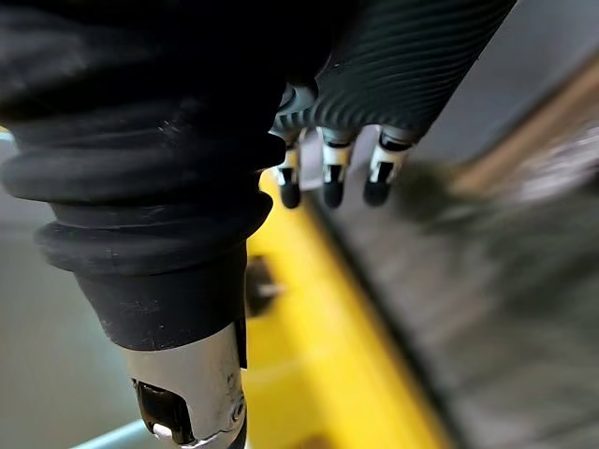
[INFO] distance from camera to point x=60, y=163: 1.9 inches
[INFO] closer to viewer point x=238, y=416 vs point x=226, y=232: point x=226, y=232
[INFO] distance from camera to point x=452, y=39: 2.5 inches
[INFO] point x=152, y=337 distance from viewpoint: 2.7 inches
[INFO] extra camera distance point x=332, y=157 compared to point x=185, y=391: 3.7 inches
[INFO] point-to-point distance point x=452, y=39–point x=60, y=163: 3.3 inches
